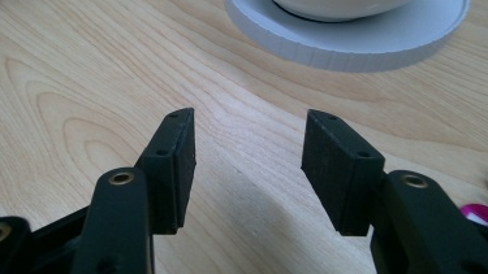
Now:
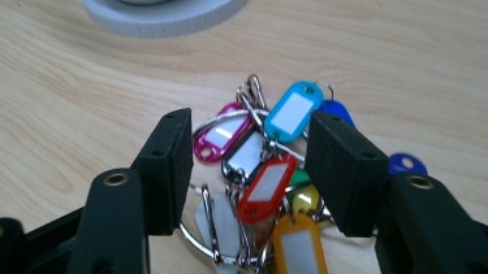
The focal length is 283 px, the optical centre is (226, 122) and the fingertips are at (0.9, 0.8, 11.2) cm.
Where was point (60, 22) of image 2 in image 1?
[198, 25]
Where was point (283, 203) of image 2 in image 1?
out of view
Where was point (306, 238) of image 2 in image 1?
out of view
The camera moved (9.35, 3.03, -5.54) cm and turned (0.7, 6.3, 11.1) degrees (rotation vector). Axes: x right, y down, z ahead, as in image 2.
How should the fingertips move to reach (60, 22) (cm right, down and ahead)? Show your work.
Match in image 1: (198, 25)
Lens distortion: small
With the camera's turn undone = (198, 25) rotated by (-0.7, -6.3, -11.1) degrees = (148, 37)
Parallax in x = 148 - 60 = 88 px
Pixels from centre = 148 - 226 = -78 px
Depth = (focal length × move right - pixels from centre × move ahead) / parallax = (283 × 9.35 - (-78) × (-5.54)) / 88 = (2646.05 - 432.12) / 88 = 2213.93 / 88 = 25.2 cm
Right of the camera ≈ -14.9 cm
Down from the camera ≈ -9.0 cm
From the fingertips = (right, down, depth) - fingertips = (-14.9, -9.0, 25.2) - (0.9, 0.8, 11.2) = (-15.8, -9.8, 14.0) cm
Between the fingers? no
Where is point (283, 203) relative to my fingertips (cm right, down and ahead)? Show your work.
Match in image 1: out of view, so can't triangulate
Depth ≈ 14.0 cm
Right of the camera = (x - centre x) × depth / focal length = (283 - 226) × 14.0 / 283 = 2.8 cm
Down from the camera = (y - centre y) × depth / focal length = (203 - 122) × 14.0 / 283 = 4.0 cm
From the fingertips = (right, down, depth) - fingertips = (2.8, 4.0, 14.0) - (0.9, 0.8, 11.2) = (1.9, 3.2, 2.8) cm
Between the fingers? no
